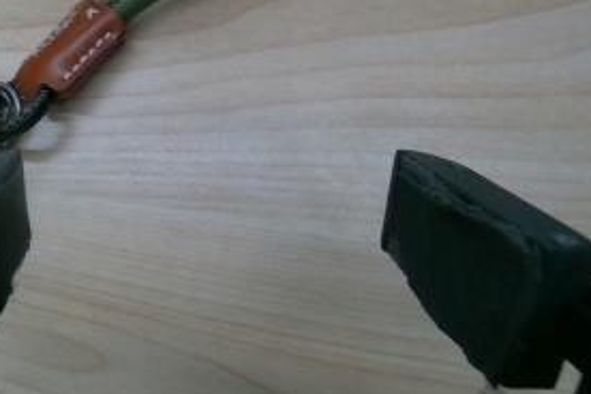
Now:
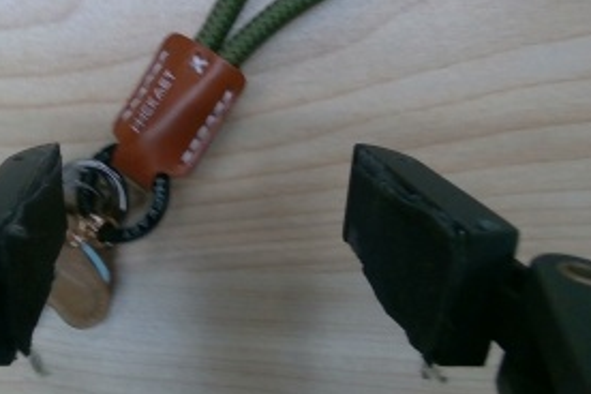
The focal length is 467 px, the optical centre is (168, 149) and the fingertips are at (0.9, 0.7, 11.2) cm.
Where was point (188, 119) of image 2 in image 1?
[74, 50]
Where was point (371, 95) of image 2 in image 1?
[233, 61]
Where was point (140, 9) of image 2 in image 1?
out of view
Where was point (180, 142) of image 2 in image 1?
[65, 66]
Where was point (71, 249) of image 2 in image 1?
out of view
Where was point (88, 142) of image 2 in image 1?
[6, 79]
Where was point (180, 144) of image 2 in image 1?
[65, 67]
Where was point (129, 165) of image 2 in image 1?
[24, 84]
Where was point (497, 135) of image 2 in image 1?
[338, 101]
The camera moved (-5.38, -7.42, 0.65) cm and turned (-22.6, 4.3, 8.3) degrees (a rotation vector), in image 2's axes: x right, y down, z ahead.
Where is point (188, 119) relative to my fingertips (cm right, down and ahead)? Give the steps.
Same point in image 1: (74, 50)
Lens distortion: small
With the camera's turn undone = (74, 50) rotated by (22.6, -4.3, -8.3) degrees = (-16, -155)
Disparity in y = -155 − 119 = -274 px
Pixels from centre = -155 − 149 = -304 px
Depth = (focal length × move down − pixels from centre × move ahead) / disparity = (467 × (-7.42) − (-304) × 0.65) / (-274) = (-3465.14 − (-197.6)) / (-274) = -3267.54 / (-274) = 11.9 cm
Right of the camera = (x − centre x) × depth / focal length = (188 − 168) × 11.9 / 467 = 0.5 cm
Down from the camera = (y − centre y) × depth / focal length = (119 − 149) × 11.9 / 467 = -0.8 cm
From the fingertips = (right, down, depth) − fingertips = (0.5, -0.8, 11.9) − (0.9, 0.7, 11.2) = (-0.4, -1.5, 0.7) cm
Would closing now pinch that exact spot? maybe
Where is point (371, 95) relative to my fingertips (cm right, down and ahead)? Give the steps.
Same point in image 1: (233, 61)
Lens distortion: small
With the camera's turn undone = (233, 61) rotated by (22.6, -4.3, -8.3) degrees = (175, -163)
Disparity in y = -163 − 95 = -258 px
Pixels from centre = -163 − 149 = -312 px
Depth = (focal length × move down − pixels from centre × move ahead) / disparity = (467 × (-7.42) − (-312) × 0.65) / (-258) = (-3465.14 − (-202.8)) / (-258) = -3262.34 / (-258) = 12.6 cm
Right of the camera = (x − centre x) × depth / focal length = (371 − 168) × 12.6 / 467 = 5.5 cm
Down from the camera = (y − centre y) × depth / focal length = (95 − 149) × 12.6 / 467 = -1.5 cm
From the fingertips = (right, down, depth) − fingertips = (5.5, -1.5, 12.6) − (0.9, 0.7, 11.2) = (4.6, -2.2, 1.4) cm
Would closing now pinch that exact spot? no
